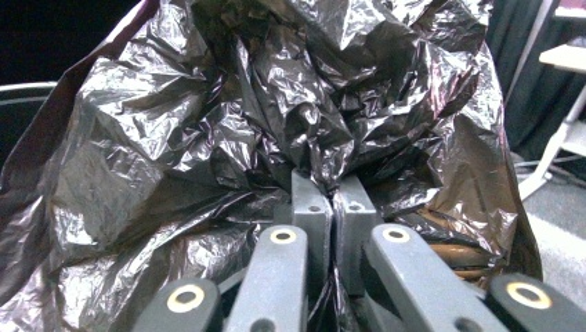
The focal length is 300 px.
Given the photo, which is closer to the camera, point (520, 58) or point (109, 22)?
point (109, 22)

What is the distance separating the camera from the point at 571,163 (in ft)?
5.508

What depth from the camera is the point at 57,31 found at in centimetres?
104.8

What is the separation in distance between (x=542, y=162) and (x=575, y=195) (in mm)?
251

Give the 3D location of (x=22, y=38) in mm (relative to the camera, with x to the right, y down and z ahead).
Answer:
(-905, -429, 1004)

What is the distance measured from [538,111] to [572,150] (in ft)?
1.097

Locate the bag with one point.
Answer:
[277,116]

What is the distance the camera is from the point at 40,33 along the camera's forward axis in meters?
1.027

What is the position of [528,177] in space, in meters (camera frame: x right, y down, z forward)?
(1.334, 0.067, 1.684)

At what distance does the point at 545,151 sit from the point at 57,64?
227.3cm

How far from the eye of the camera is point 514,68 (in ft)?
5.724

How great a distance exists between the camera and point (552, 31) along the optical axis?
5.065ft

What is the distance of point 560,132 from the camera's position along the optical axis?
1.500 meters

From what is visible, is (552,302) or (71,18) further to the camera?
(71,18)

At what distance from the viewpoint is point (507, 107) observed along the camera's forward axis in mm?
1808

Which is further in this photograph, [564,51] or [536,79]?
[536,79]

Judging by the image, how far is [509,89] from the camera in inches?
71.18

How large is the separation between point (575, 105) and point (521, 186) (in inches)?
17.86
